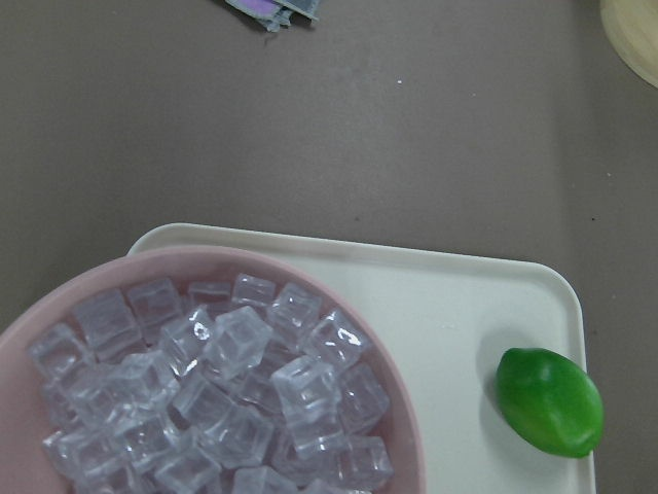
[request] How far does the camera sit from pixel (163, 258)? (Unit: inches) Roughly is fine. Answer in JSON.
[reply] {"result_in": 9}
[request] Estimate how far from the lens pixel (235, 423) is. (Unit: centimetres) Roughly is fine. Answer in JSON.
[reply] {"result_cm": 23}
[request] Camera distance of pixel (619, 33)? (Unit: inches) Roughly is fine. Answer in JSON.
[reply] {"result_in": 16}
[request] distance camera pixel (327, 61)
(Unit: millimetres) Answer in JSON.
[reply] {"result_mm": 375}
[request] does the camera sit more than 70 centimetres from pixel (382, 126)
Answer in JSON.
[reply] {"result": false}
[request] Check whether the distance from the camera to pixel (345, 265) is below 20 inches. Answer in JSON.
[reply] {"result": true}
